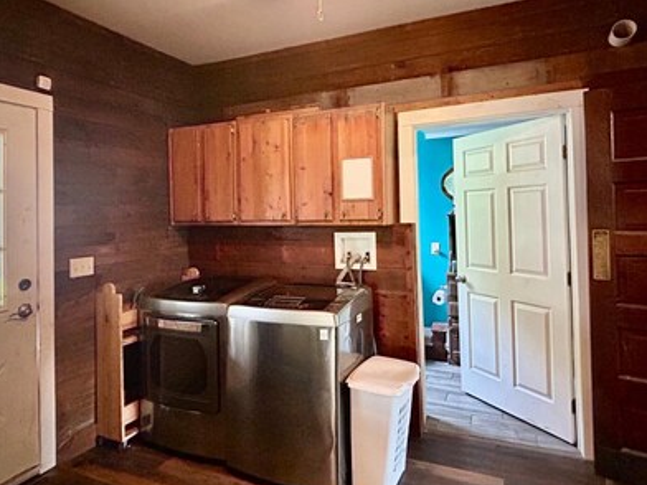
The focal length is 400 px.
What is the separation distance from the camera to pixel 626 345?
2.15m

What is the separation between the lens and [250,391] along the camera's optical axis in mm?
2242

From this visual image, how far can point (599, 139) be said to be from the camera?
6.91 ft

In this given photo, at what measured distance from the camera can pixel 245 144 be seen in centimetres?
276

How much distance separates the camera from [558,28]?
2.26 meters

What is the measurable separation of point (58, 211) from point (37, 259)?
0.99 feet

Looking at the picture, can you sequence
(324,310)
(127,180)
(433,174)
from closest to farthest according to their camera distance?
(324,310), (127,180), (433,174)

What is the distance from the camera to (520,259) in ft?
9.03

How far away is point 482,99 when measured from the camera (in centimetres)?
243

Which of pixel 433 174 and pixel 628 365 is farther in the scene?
pixel 433 174

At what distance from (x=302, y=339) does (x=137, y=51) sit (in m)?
2.31

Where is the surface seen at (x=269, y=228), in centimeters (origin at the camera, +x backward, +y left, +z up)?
(-304, 42, 12)

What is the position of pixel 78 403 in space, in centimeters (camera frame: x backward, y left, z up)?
(-249, 150, -96)

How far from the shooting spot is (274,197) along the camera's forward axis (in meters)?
2.73

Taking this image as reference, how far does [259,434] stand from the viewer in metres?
2.23

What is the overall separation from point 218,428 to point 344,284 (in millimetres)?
1129

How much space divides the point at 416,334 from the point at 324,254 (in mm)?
808

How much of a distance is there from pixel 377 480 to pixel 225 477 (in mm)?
847

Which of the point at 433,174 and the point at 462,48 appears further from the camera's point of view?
the point at 433,174

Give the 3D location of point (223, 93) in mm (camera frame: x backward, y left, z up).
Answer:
(-3163, 826, 1233)

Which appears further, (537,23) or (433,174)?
(433,174)

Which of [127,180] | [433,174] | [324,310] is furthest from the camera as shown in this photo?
[433,174]

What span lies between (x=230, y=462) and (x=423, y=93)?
8.21 ft
